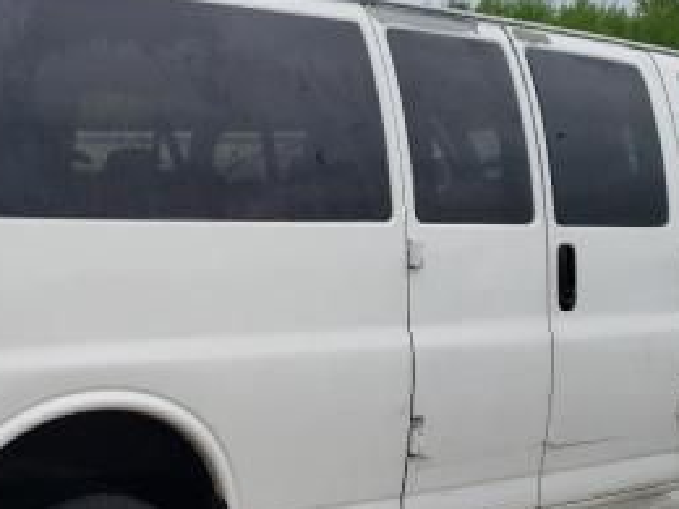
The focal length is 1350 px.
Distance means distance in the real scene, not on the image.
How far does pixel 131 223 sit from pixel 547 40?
2077mm

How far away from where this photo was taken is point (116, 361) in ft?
11.0

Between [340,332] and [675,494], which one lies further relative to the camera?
[675,494]

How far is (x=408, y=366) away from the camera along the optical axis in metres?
4.09

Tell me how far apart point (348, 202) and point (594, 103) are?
140cm

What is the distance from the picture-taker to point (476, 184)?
440 centimetres

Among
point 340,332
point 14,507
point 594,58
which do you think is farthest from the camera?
point 594,58

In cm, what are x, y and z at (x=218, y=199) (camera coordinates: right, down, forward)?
(-33, -15, 366)

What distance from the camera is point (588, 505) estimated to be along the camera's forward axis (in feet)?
15.9

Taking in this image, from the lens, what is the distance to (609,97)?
509 centimetres

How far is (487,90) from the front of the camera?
4.56m

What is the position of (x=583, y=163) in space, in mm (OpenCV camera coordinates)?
(831, -309, 4837)

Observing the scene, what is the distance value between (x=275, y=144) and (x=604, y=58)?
178 centimetres

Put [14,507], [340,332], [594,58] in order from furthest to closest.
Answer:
1. [594,58]
2. [340,332]
3. [14,507]

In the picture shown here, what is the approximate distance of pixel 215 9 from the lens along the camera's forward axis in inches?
149

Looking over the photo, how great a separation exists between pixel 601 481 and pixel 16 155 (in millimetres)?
2579

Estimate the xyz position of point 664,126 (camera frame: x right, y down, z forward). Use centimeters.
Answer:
(119, -47, 527)

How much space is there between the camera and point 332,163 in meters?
3.96

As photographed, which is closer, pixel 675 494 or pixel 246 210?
pixel 246 210

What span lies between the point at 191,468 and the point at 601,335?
1.73 metres

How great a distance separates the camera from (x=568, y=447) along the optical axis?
4.71m

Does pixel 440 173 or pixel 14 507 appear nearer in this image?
pixel 14 507

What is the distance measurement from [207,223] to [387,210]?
681mm
